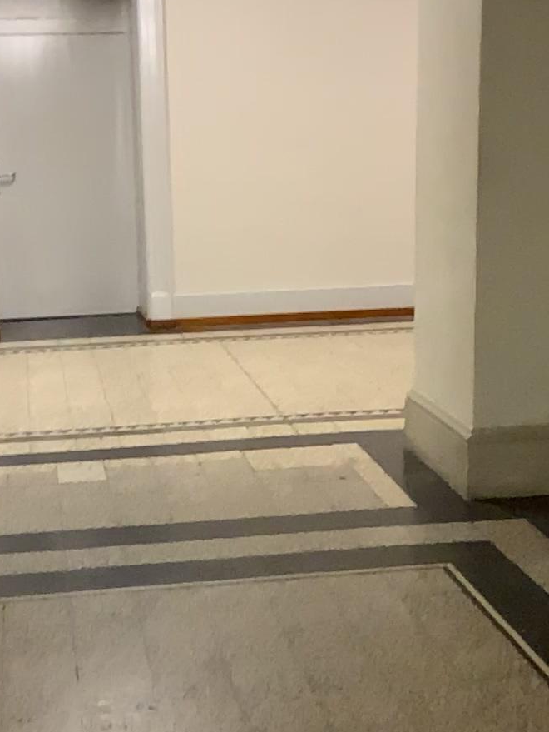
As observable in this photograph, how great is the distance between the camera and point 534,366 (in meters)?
4.94

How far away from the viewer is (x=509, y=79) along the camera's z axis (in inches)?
189

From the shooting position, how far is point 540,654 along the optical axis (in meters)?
3.62

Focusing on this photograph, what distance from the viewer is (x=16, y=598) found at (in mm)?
4031

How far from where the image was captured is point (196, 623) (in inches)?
151

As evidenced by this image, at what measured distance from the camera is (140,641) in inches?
146

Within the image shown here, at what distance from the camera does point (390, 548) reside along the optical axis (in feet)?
14.6

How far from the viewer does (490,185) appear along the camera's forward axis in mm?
4900

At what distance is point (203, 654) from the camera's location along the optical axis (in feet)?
11.9
